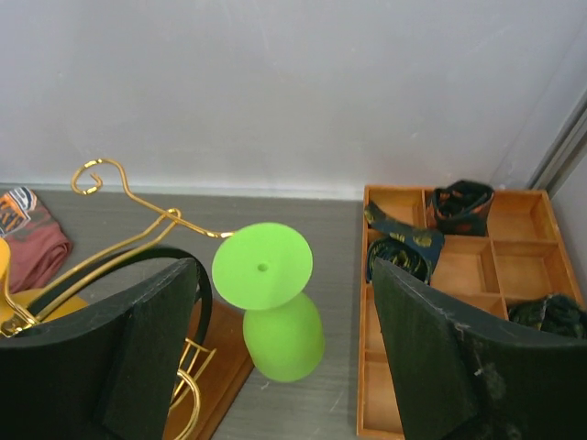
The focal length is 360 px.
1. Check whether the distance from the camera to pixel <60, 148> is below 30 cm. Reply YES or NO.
NO.
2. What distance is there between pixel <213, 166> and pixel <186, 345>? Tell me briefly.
I'd say 30.7 cm.
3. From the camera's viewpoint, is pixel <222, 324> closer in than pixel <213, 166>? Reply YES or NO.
YES.
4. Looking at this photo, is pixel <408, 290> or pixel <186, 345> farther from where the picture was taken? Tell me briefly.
Pixel <186, 345>, by depth.
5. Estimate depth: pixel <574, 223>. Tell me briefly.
Roughly 47.0 cm from the viewpoint.
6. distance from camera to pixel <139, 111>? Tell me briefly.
Maybe 55.2 cm.
